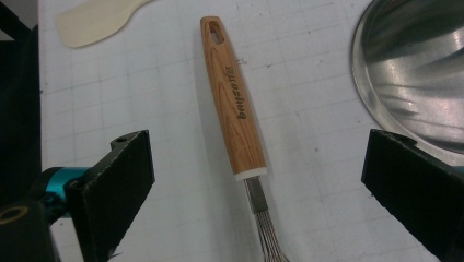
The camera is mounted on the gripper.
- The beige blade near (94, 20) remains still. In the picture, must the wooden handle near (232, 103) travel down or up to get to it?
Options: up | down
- up
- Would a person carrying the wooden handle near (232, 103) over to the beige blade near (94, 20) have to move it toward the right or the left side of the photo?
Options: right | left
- left
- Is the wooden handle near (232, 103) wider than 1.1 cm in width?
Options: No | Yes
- Yes
